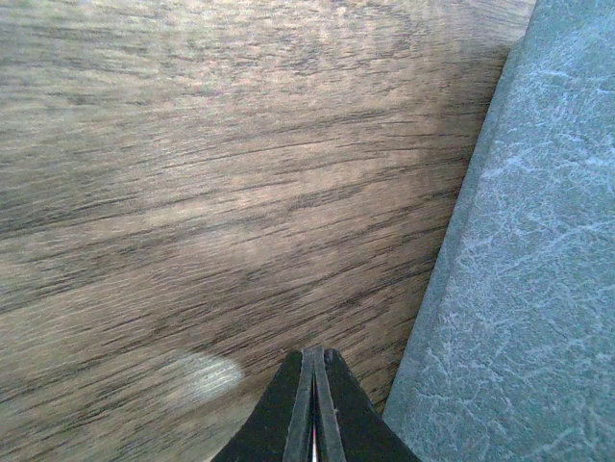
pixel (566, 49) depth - 86 mm
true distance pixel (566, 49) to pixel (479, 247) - 50 mm
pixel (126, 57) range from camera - 71 mm
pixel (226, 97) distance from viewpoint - 82 mm
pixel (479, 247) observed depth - 88 mm
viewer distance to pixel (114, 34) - 70 mm
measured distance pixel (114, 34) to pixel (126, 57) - 4 mm
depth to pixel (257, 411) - 63 mm
